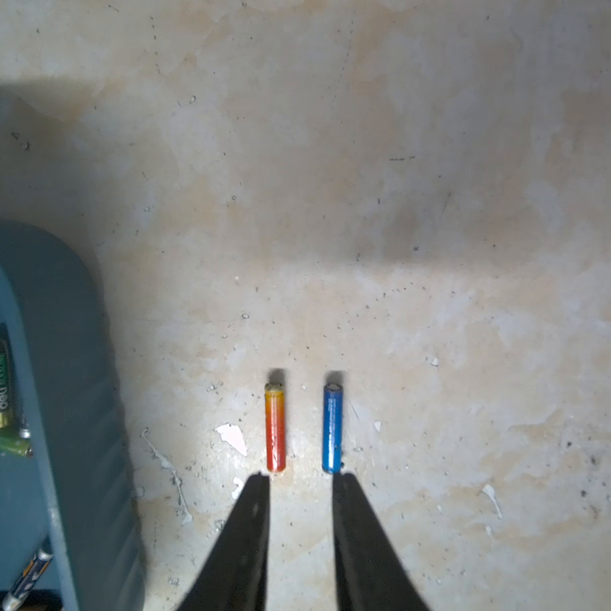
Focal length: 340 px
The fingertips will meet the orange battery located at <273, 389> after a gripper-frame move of 0.6 centimeters left, 2.6 centimeters down and 7.3 centimeters forward.
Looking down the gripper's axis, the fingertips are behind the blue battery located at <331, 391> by 7.3 centimeters.
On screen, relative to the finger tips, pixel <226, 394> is higher.
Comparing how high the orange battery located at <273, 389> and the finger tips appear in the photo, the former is higher.
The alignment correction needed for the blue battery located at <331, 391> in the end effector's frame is 2.3 centimeters right and 2.7 centimeters down.
